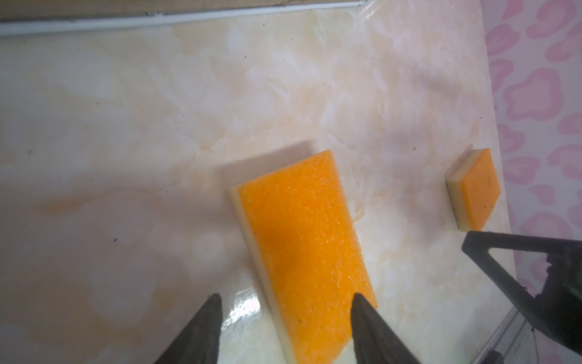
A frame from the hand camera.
So how far away from us is the orange sponge at <301, 250> in this picture? [mm] Roughly is fine. Leave out the unit.
129
closer one? point <293, 345> / point <517, 17>
point <293, 345>
camera to point <460, 298> distance pls
[mm] Roughly is fine. Leave out the unit.
278
distance from camera to point <190, 143>? [mm] Roughly is fine. Leave out the unit.
115
Estimate the distance from the camera to point <118, 317>. [mm] Roughly is fine. Leave out the unit.
92
In the actual world, the orange sponge at <301, 250> is how far from point <536, 69>? [mm] Roughly is fine. Leave out the unit.
597
